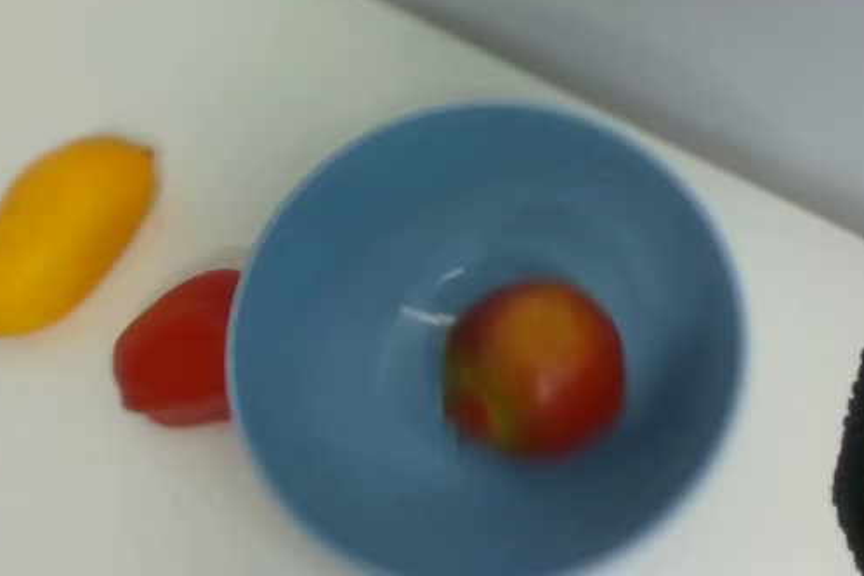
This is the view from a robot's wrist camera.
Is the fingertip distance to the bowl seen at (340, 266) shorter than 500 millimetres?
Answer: Yes.
